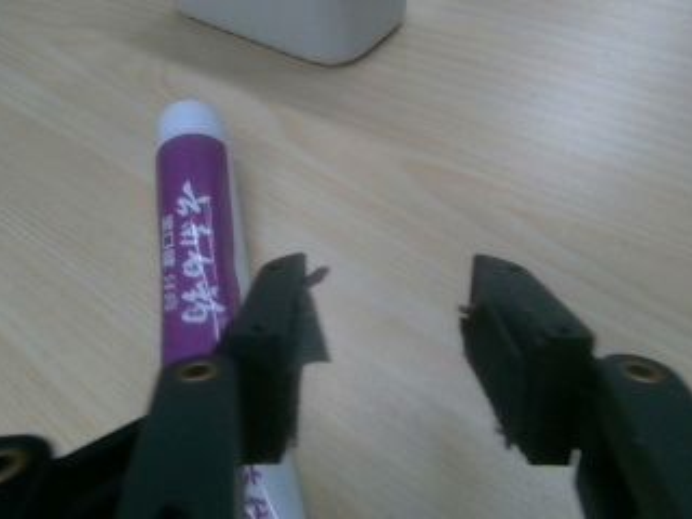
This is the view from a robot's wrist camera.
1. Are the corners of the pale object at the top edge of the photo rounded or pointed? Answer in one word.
Rounded
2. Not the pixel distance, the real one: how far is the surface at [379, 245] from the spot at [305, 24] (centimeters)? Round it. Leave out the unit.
12
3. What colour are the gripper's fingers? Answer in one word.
Black
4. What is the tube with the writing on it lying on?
The tube is lying on a wooden-looking table surface.
